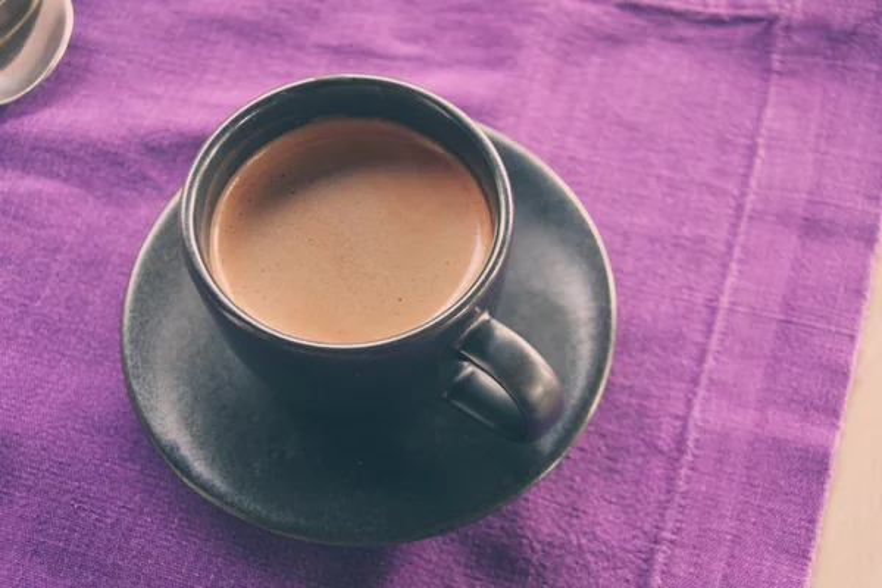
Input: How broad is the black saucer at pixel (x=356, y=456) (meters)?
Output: 0.131
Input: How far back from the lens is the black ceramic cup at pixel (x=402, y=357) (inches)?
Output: 13.8
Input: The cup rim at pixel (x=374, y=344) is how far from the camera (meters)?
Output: 0.343
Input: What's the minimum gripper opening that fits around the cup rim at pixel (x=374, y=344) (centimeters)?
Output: 8.4
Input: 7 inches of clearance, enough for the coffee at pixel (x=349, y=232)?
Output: Yes
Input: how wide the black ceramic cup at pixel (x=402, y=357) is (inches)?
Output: 3.3
